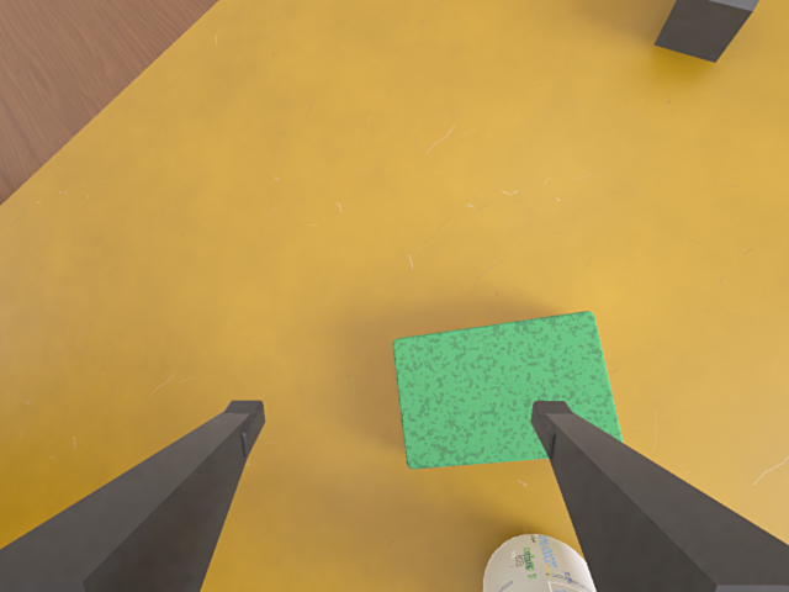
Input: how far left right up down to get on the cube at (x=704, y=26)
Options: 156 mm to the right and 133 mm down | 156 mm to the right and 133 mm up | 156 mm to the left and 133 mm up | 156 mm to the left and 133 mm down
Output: 156 mm to the right and 133 mm up
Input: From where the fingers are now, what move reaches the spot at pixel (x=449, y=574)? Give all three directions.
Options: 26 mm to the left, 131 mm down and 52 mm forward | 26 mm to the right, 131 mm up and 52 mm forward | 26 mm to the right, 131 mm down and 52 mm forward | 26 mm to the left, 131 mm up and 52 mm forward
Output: 26 mm to the right, 131 mm down and 52 mm forward
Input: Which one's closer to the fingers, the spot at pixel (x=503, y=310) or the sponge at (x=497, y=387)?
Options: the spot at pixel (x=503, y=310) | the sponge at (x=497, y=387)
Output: the sponge at (x=497, y=387)
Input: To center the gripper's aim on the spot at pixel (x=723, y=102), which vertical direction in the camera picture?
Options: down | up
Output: up
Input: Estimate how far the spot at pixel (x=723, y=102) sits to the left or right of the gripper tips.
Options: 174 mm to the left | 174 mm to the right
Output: 174 mm to the right
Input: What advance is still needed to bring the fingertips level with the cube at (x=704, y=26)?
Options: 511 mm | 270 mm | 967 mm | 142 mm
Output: 142 mm
